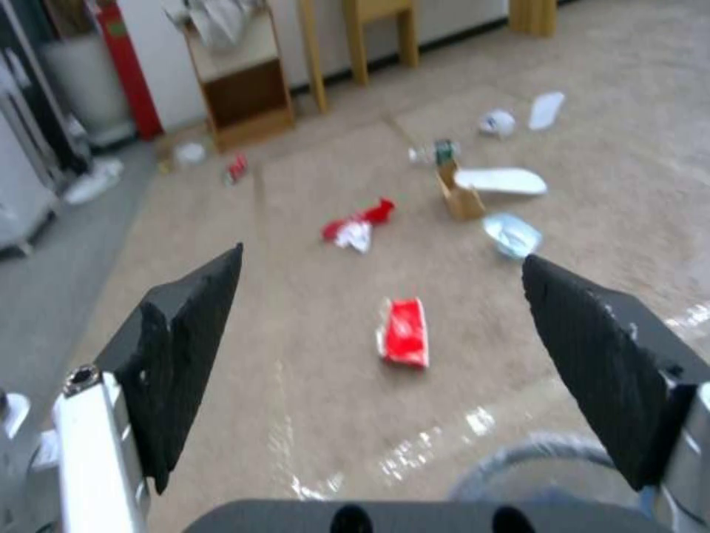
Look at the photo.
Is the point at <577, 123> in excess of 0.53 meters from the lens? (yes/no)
yes

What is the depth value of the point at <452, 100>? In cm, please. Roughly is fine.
roughly 166 centimeters

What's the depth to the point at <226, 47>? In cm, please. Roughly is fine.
roughly 156 centimeters

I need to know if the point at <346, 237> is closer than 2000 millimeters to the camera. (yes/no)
yes

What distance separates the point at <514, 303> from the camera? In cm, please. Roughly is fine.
roughly 78 centimeters

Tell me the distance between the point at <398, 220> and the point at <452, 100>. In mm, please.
roughly 809 millimeters

